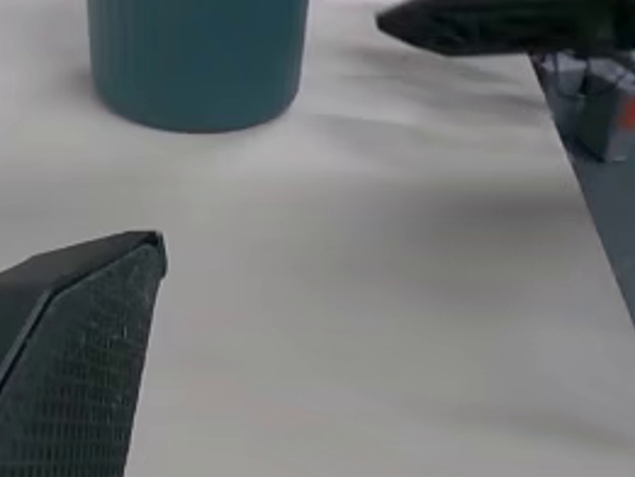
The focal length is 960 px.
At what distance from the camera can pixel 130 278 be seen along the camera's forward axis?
0.094 meters

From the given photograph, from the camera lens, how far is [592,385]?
0.240 metres

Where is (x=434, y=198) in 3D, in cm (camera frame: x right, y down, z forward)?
(3.8, -1.3, 30.8)

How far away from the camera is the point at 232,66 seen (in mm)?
323

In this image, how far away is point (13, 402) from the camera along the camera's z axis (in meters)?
0.070

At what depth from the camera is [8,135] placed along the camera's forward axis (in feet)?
1.049

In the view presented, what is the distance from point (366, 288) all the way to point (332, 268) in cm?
1.2

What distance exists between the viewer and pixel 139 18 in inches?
12.24

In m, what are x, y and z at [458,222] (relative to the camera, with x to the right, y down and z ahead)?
(0.044, -0.005, 0.297)

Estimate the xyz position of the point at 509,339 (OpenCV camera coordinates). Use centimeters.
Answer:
(5.1, 2.7, 25.3)

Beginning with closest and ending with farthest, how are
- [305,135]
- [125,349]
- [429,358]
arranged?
[125,349] < [429,358] < [305,135]

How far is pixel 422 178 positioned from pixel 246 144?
0.060 metres

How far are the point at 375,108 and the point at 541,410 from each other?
15.9 centimetres

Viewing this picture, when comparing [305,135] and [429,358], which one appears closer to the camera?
[429,358]

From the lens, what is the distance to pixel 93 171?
0.305 metres

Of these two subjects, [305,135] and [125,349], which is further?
[305,135]

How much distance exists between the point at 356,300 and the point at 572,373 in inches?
2.37

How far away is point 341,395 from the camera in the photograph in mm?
229

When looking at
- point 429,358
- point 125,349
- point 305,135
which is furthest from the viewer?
point 305,135

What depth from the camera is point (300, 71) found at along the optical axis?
0.356 m

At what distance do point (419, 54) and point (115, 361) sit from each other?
333 mm

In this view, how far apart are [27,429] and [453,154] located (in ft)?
0.901
